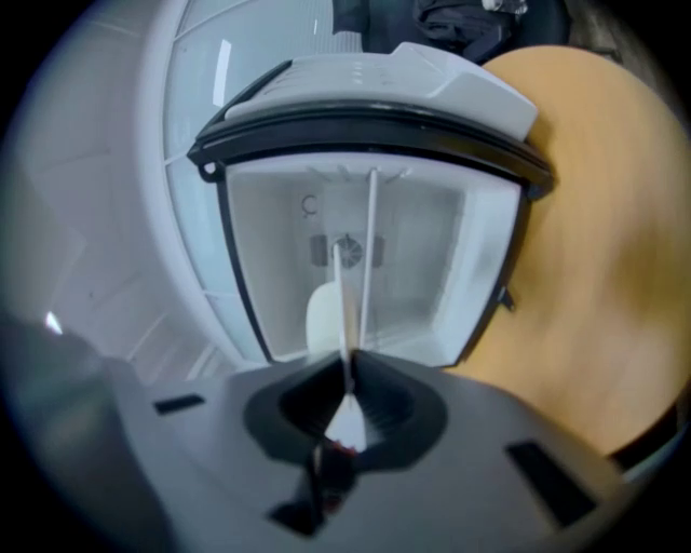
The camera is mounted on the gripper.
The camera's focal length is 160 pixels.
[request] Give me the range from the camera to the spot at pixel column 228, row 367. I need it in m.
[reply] Approximately 1.827 m
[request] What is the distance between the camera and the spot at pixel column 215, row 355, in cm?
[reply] Approximately 165.6 cm
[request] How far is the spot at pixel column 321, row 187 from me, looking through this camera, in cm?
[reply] Approximately 34.8 cm
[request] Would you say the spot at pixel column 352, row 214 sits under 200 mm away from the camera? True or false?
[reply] False
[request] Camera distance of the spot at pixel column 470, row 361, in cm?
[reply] Approximately 29.9 cm
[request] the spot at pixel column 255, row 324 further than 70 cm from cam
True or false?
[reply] False
